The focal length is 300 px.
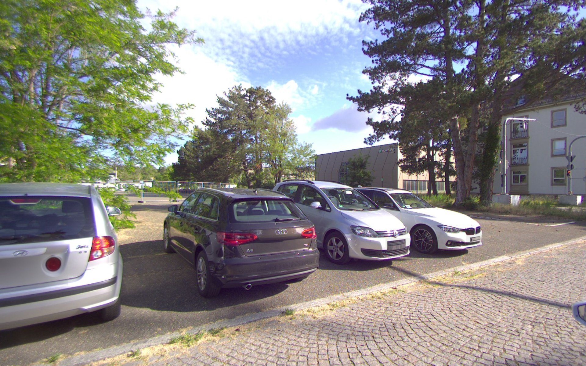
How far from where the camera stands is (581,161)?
3550 centimetres

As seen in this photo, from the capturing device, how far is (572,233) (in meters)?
10.1

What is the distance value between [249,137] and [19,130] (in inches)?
2112

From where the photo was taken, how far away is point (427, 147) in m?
41.3

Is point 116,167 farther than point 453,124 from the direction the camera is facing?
No

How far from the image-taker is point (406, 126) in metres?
16.5

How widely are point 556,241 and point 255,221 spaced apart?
9591 mm

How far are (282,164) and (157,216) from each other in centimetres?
3293

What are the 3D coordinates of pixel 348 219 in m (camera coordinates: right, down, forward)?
(1.04, 0.64, 5.91)

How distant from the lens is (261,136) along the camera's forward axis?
44269mm

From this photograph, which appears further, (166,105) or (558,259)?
(166,105)

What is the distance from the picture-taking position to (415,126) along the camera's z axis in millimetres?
15353

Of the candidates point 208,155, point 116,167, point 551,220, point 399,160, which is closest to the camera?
point 116,167

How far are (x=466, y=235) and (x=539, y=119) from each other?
43.4 meters

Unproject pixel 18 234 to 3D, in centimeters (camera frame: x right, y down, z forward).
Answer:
(-266, 46, 289)

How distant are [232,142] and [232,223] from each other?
4568 cm

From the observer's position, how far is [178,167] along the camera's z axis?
79.2m

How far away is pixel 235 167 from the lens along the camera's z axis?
48.1 m

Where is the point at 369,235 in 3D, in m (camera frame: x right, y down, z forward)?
(1.39, 0.90, 5.62)

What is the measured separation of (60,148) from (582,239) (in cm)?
1478

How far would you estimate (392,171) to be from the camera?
58.9m

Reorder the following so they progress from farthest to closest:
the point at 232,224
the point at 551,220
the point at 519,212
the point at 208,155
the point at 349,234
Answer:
the point at 208,155 > the point at 519,212 > the point at 551,220 > the point at 349,234 > the point at 232,224

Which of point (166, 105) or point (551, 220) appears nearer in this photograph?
point (166, 105)
